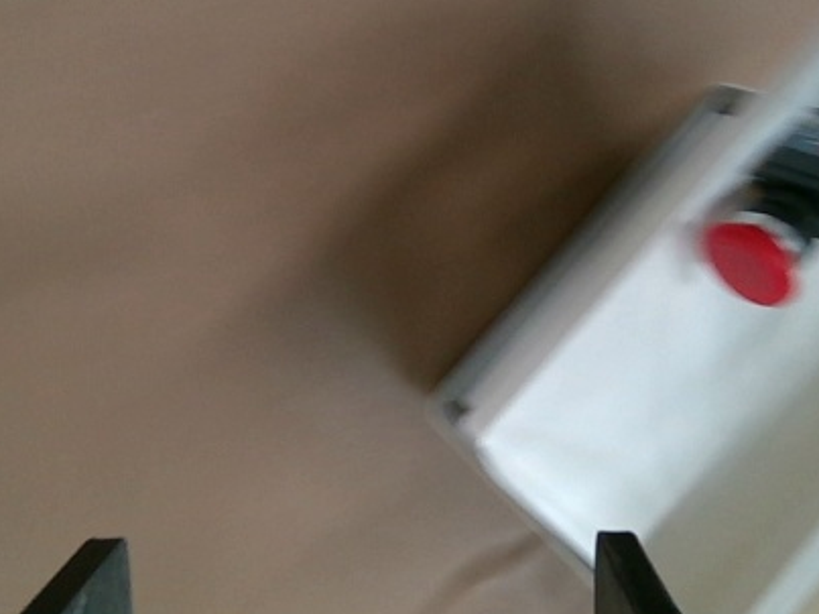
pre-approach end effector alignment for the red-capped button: 0.136 m right / 0.047 m up
